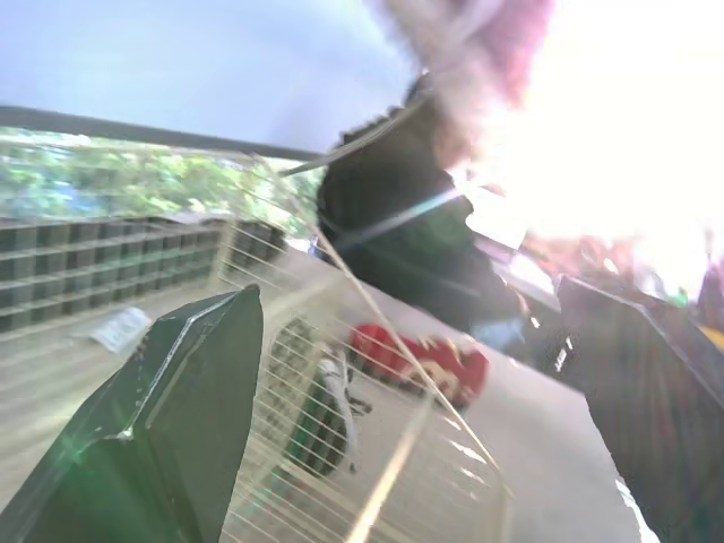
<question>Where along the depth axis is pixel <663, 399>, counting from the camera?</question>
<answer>Somewhere near 66 mm.</answer>
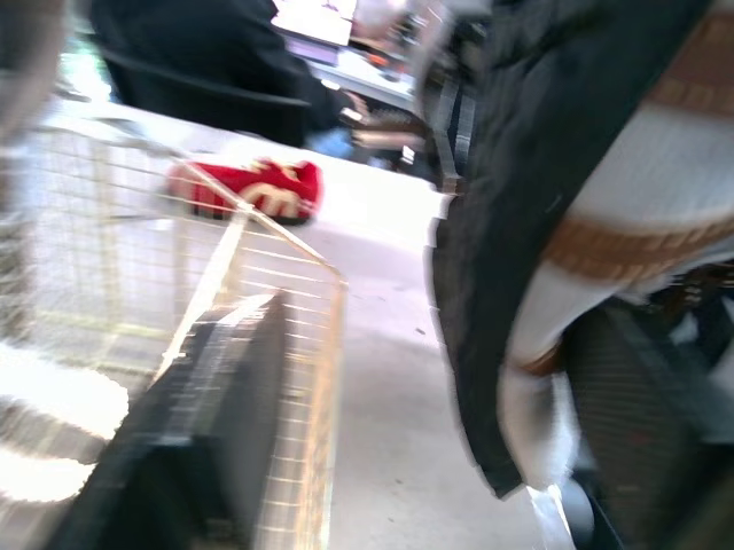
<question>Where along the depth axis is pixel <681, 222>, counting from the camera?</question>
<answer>Somewhere near 63 mm.</answer>
